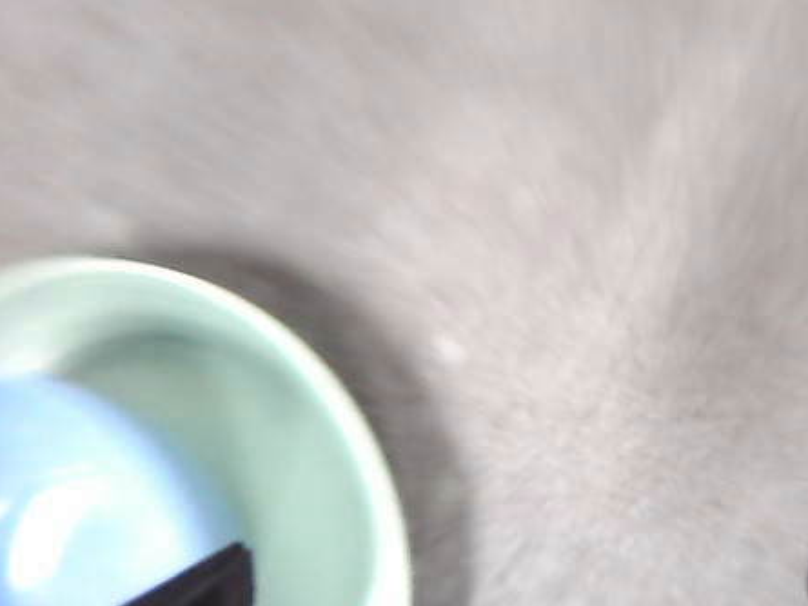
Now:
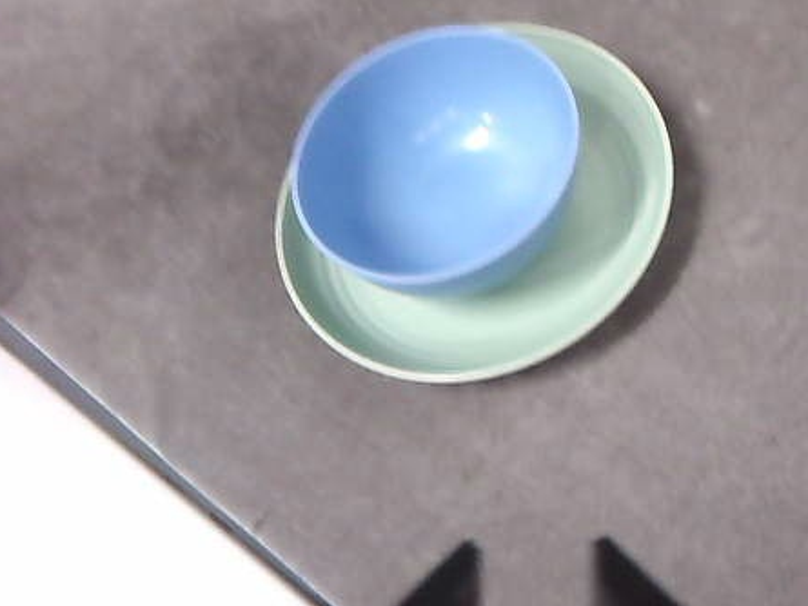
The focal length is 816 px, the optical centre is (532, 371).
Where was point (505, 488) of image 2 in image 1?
out of view
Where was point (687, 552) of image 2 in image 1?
out of view
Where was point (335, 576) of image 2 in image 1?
out of view
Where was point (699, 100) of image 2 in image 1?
[437, 326]
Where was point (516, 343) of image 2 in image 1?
out of view
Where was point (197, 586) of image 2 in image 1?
out of view
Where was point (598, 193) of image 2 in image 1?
[305, 531]
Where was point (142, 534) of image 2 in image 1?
out of view
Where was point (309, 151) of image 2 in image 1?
out of view
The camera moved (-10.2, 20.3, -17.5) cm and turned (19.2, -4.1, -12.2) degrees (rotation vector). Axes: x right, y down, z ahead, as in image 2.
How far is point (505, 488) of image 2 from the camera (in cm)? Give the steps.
Match in image 1: out of view, so can't triangulate
Depth by eye ≈ 36.3 cm
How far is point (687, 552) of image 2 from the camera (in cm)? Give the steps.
Match in image 1: out of view, so can't triangulate
Depth by eye ≈ 33.6 cm
